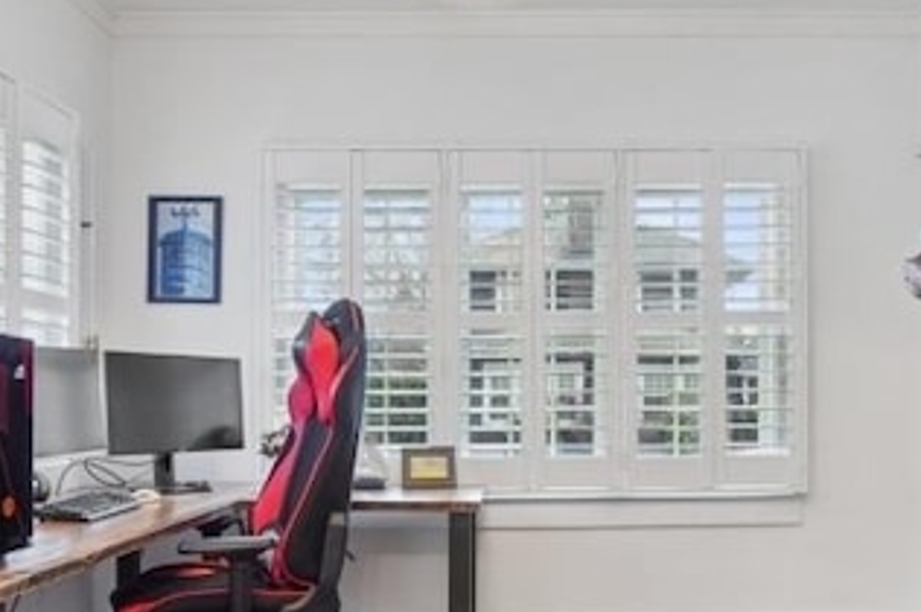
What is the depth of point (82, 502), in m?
2.801
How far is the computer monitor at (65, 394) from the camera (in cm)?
310.7
